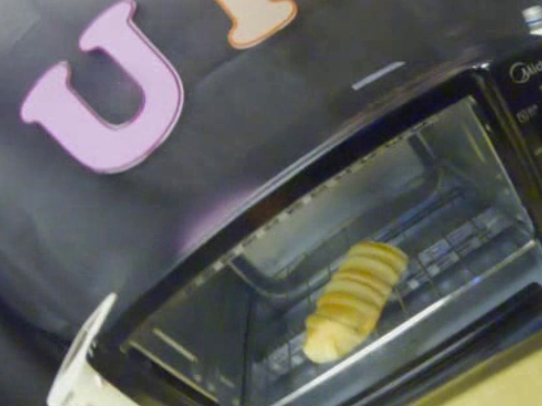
The point at (173,295) — depth? Use m. Answer in JSON. Answer: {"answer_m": 0.238}
The point at (145,187) — depth? Use m. Answer in JSON. Answer: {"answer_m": 0.783}
The toaster oven at (380,256) — depth? Use m. Answer in JSON. Answer: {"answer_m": 0.278}
The point at (267,307) — depth? Use m. Answer in JSON. Answer: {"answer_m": 0.438}
The ridged pastry at (353,303) — depth? Use m. Answer in JSON. Answer: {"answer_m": 0.249}
